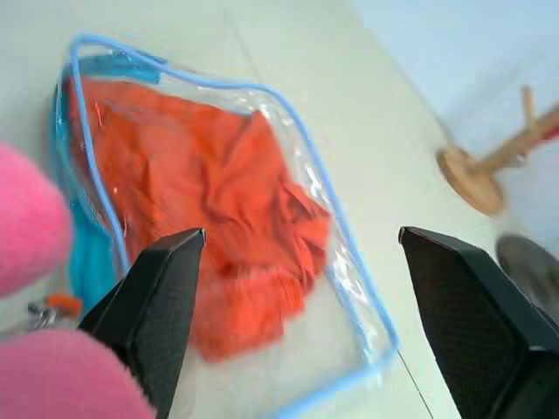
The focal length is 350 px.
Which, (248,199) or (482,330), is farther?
(248,199)

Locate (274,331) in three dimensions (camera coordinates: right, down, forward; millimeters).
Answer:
(-1, 82, 232)

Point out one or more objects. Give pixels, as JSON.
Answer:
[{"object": "pink plush", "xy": [26, 227]}]

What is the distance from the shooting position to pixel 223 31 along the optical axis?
41.2cm

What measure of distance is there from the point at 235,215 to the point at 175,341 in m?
0.172

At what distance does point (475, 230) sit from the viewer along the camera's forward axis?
1.588 ft

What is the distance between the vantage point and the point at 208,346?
205 mm

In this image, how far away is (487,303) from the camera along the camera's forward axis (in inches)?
2.52

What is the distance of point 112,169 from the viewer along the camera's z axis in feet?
0.661

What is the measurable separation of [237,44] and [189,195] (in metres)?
0.269

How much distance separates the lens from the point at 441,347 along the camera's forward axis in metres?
0.080

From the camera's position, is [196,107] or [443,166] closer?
[196,107]

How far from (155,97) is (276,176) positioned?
109 millimetres

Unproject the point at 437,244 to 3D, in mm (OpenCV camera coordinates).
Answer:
(39, 9, 83)

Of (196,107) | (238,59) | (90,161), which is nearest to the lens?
(90,161)

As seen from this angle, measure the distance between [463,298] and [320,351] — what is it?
0.656 ft

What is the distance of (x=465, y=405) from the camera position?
2.78 inches

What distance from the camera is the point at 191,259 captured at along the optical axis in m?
0.091
